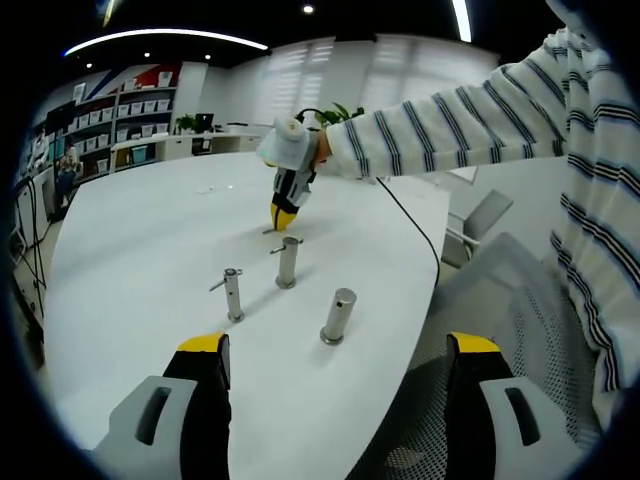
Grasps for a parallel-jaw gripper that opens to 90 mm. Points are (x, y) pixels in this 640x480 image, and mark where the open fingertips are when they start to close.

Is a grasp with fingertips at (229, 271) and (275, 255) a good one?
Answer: No

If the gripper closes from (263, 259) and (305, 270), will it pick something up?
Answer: Yes

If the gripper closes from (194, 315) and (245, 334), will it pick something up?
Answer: No

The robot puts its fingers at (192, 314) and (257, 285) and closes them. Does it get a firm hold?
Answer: Yes

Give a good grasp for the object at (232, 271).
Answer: [[207, 291], [255, 301]]

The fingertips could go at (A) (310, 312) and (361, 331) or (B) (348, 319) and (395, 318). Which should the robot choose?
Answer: A

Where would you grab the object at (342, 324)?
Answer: [[309, 315], [363, 316]]

